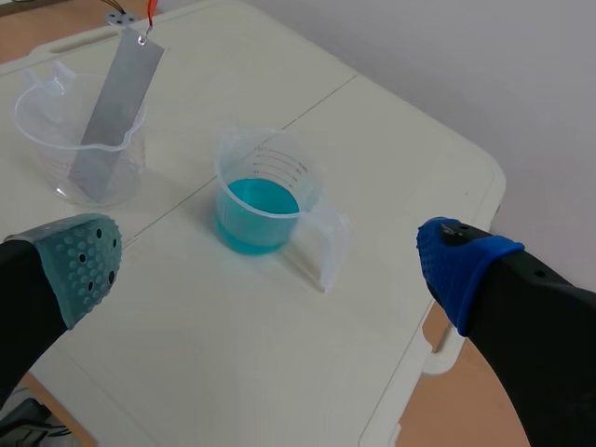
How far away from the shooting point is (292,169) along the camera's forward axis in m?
0.346

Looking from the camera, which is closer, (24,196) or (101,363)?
(101,363)

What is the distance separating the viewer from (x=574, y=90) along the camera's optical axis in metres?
0.537

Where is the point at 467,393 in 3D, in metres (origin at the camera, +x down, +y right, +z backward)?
(0.246, 0.234, -0.515)

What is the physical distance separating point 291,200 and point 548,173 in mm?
516

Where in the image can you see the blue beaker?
(264, 199)

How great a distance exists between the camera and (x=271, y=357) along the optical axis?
300 mm

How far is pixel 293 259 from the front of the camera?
1.174 feet

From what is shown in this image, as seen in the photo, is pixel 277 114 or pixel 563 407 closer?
pixel 563 407

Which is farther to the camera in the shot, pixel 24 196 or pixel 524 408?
pixel 24 196

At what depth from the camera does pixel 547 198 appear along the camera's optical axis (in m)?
0.655

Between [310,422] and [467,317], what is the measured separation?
228 mm

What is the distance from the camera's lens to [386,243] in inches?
15.62

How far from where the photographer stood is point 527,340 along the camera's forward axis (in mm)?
75

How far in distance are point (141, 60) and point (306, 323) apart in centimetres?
26.2

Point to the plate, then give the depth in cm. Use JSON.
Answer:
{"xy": [115, 98], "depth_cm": 30.9}

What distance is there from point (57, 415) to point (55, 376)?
0.026 meters

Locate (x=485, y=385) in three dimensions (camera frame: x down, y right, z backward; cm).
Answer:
(24.0, 26.7, -52.8)

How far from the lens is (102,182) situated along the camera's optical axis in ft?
0.997
